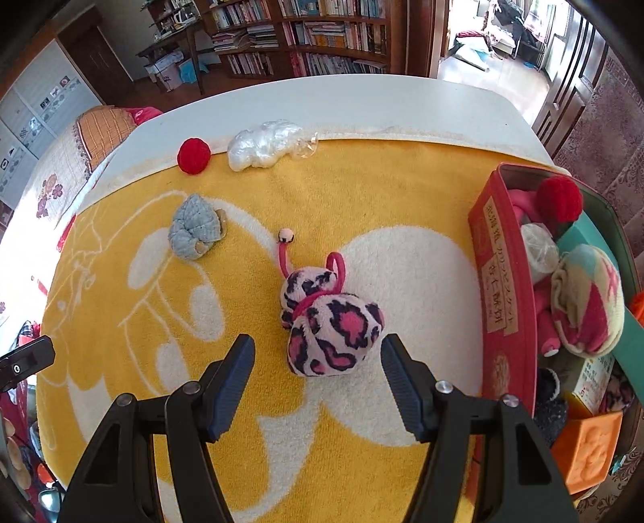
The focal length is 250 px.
Q1. Find the depth of the spot at [393, 295].
A1. 16 cm

Q2. Find the depth of the spot at [465, 89].
A2. 26 cm

Q3. Find the depth of the spot at [405, 106].
A3. 25 cm

Q4. Find the depth of the spot at [482, 295].
A4. 15 cm

Q5. Find the depth of the spot at [378, 96].
A5. 26 cm

Q6. Find the depth of the spot at [301, 70].
A6. 134 cm

Q7. Estimate the camera's range to the spot at [431, 284].
A7. 16 cm

